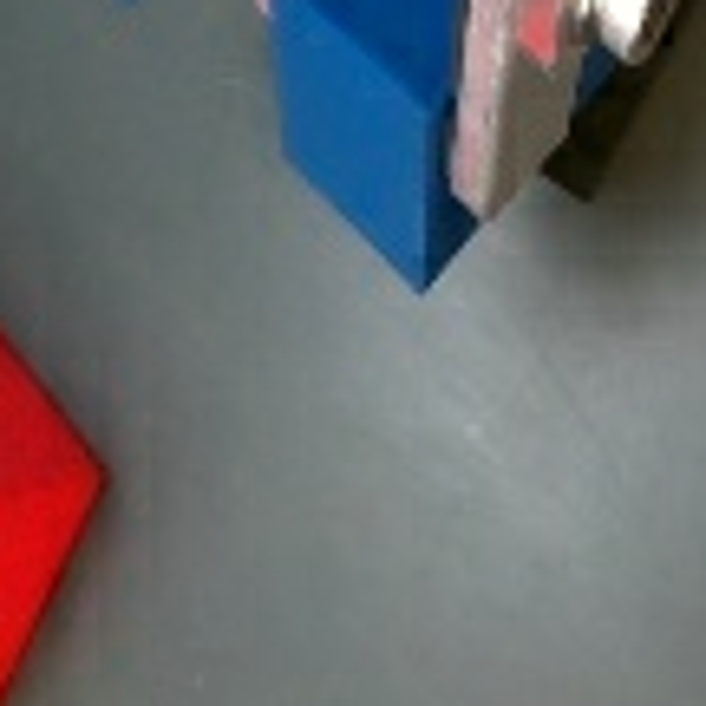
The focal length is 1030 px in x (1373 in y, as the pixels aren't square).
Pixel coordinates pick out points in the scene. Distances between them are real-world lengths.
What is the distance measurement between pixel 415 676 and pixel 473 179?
0.135 metres

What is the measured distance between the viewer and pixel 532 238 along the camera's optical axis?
0.782 ft

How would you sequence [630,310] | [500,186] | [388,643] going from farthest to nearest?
1. [388,643]
2. [630,310]
3. [500,186]

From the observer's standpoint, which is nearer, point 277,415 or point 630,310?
point 630,310

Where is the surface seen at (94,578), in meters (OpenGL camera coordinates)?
(-0.071, -0.046, -0.285)

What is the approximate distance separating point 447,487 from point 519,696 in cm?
3.9

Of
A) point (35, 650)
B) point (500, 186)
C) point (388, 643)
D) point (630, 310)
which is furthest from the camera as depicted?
point (35, 650)

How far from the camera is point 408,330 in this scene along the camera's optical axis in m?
0.250

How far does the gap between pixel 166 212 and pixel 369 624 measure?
0.320 feet

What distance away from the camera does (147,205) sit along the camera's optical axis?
27.8 centimetres

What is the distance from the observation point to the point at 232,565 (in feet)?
0.883

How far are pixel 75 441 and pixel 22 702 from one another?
0.061 metres

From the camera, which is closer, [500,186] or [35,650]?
[500,186]

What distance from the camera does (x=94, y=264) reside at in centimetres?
28.4

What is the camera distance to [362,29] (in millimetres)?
147

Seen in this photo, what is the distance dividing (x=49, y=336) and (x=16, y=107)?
0.052 meters

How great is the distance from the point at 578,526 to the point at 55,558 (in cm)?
14.0

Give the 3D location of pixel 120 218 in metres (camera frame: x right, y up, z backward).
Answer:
(-0.064, 0.028, -0.281)

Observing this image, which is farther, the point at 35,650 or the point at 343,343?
the point at 35,650

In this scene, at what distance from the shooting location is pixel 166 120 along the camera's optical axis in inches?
10.85

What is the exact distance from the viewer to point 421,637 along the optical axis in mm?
250

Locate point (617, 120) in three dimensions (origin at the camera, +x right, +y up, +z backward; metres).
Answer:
(0.059, 0.039, -0.225)

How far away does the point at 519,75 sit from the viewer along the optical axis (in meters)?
0.128
